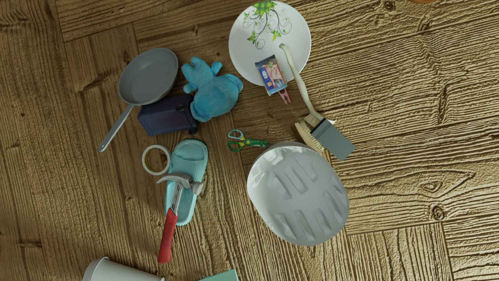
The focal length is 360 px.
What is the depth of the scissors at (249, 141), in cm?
104.7
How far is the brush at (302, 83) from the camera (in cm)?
97.3
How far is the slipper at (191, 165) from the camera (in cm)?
106.4
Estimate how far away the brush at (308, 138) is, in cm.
99.4
